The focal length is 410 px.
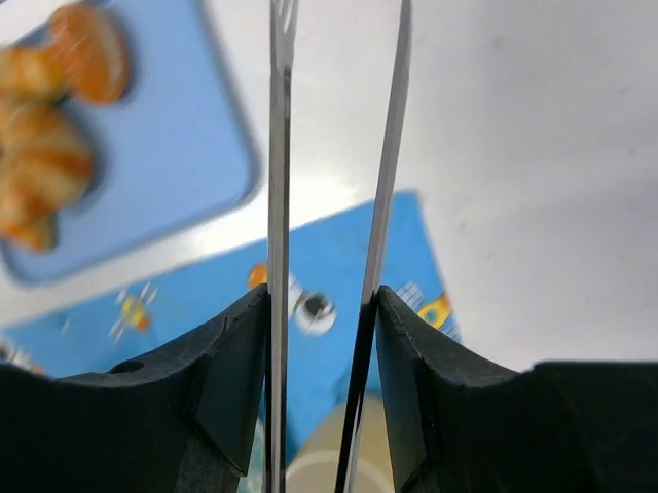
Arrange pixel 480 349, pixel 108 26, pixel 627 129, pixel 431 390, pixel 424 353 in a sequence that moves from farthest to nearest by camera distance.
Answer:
pixel 108 26 → pixel 480 349 → pixel 627 129 → pixel 424 353 → pixel 431 390

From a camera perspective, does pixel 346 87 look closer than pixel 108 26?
Yes

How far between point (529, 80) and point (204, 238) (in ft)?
0.96

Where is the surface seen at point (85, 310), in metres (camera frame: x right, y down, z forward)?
(-0.259, 0.068, 0.412)

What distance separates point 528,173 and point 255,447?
326 millimetres

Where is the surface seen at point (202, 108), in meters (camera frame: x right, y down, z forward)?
(-0.117, -0.118, 0.347)

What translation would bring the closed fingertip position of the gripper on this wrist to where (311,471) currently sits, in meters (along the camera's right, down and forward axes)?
(-0.011, 0.126, 0.105)

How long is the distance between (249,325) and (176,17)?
335 mm

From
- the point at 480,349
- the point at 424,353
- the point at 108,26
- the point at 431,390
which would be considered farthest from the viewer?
the point at 108,26

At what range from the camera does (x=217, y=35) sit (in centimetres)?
33.5

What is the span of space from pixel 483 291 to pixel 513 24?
0.633 feet

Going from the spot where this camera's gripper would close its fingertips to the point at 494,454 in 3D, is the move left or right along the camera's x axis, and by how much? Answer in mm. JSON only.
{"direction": "right", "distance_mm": 23}

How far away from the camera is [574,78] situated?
0.902 feet

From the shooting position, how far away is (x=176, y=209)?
367 mm

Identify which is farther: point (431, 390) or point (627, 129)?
point (627, 129)

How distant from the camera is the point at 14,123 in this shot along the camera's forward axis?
33.8cm

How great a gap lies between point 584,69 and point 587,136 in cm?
4.5

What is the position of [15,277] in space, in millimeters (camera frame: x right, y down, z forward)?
(-339, 35, 422)

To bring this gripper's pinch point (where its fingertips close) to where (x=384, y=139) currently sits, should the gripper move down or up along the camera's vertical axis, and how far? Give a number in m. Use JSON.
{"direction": "up", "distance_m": 0.100}

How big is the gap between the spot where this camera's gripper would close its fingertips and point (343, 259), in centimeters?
18.5

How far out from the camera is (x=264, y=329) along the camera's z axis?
13.3 centimetres

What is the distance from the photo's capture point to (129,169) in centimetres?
37.5

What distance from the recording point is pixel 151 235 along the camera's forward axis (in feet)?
1.24

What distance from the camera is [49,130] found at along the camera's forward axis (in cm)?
34.6

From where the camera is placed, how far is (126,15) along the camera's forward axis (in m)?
0.35

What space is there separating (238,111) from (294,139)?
0.181 ft
